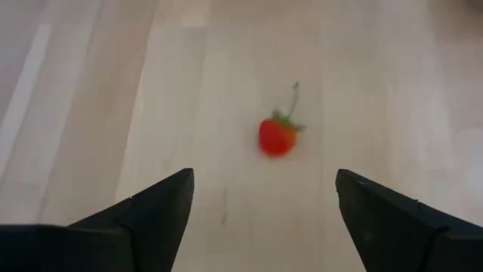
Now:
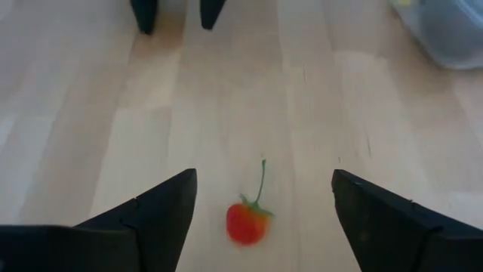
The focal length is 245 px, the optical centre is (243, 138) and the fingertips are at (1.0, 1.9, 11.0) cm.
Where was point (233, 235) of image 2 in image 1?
[263, 146]
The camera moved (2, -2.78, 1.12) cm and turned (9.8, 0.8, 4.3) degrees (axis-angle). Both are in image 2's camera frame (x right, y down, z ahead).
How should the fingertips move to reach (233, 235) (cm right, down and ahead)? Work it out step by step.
Match in image 1: (263, 146)
Lens distortion: small
Without the rotation = (263, 146) rotated by (-9.8, -0.8, -4.3) degrees = (262, 187)
Shift in y = 187 − 235 = -48 px
Pixels from centre = 187 − 138 = 49 px
Depth = (focal length × move down − pixels from centre × move ahead) ÷ shift = (245 × (-2.78) − 49 × 1.12) ÷ (-48) = (-681.1 − 54.88) ÷ (-48) = -735.98 ÷ (-48) = 15.3 cm
Right of the camera = (x − centre x) × depth ÷ focal length = (233 − 243) × 15.3 ÷ 245 = -0.6 cm
Down from the camera = (y − centre y) × depth ÷ focal length = (235 − 138) × 15.3 ÷ 245 = 6.1 cm
Offset = (right, down, depth) − fingertips = (-0.6, 6.1, 15.3) − (1.0, 1.9, 11.0) = (-1.6, 4.2, 4.3) cm
Between the fingers? no
